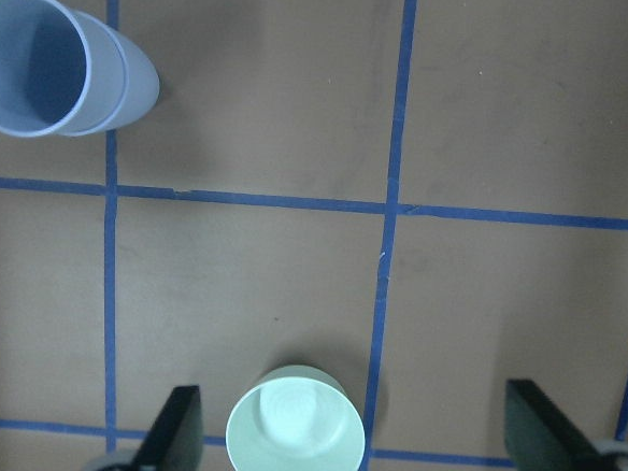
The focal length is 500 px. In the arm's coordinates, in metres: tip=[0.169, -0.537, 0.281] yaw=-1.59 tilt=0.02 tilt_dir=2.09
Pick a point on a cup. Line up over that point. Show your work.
Cup: pixel (297, 422)
Going straight down, the gripper lands at: (335, 245)
Offset right in the picture ≈ -0.038 m
Offset up in the picture ≈ -0.168 m
Picture right, in the arm's axes = (cos(yaw), sin(yaw)) = (cos(-1.59), sin(-1.59)) = (-0.019, -1.000)
Picture up, in the arm's axes = (-sin(yaw), cos(yaw)) = (1.000, -0.019)
Move = offset right × picture right + offset up × picture up = -0.038 × (-0.019, -1.000) + (-0.168) × (1.000, -0.019) = (-0.167, 0.041) m
Goal = tip + move = (0.169, -0.537) + (-0.167, 0.041) = (0.002, -0.496) m
Length of the move = √((-0.167)² + 0.041²) = 0.172 m
Lined up before the move (within 0.02 m)? 0.172 ≥ 0.02, so no
